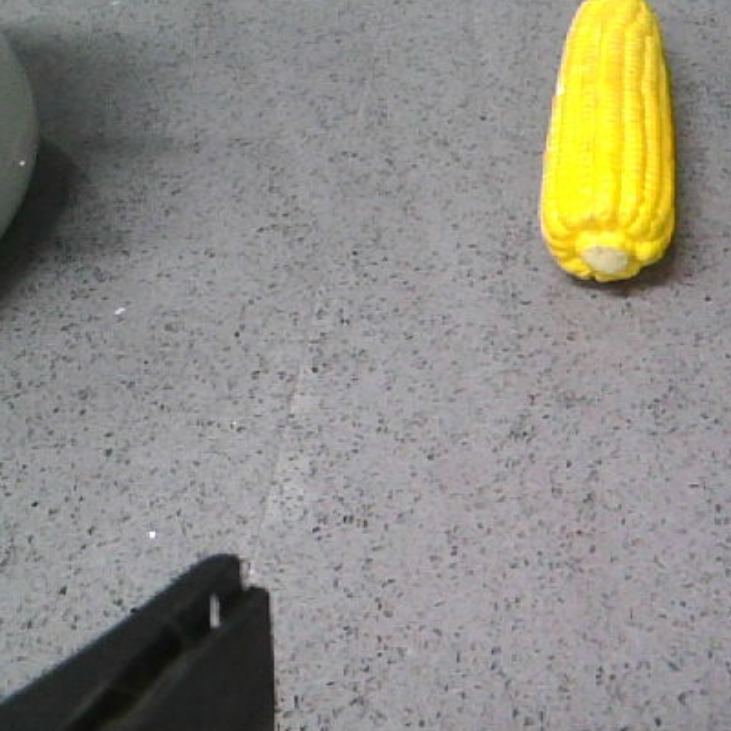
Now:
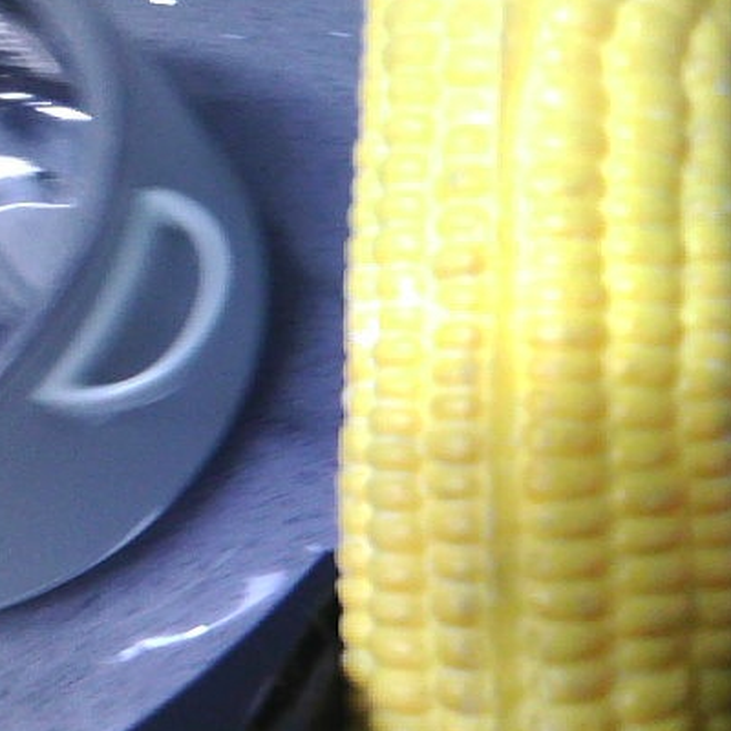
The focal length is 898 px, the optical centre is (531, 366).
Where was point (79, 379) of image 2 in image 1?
out of view
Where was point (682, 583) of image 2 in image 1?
moved
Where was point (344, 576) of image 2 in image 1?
moved
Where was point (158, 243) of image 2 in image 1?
out of view
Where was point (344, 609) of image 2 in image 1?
moved
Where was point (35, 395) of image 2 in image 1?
out of view
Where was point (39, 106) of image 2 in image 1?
out of view
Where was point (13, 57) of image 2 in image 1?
out of view
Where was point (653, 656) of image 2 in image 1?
moved
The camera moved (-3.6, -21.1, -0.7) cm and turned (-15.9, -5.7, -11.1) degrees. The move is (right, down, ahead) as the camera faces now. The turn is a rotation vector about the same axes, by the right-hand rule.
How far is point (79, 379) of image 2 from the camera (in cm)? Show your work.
Match in image 1: out of view, so can't triangulate
Estimated depth ~ 25.8 cm
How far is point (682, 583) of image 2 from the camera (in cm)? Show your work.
Match in image 1: it moved, so can't triangulate
Estimated depth ~ 8.1 cm
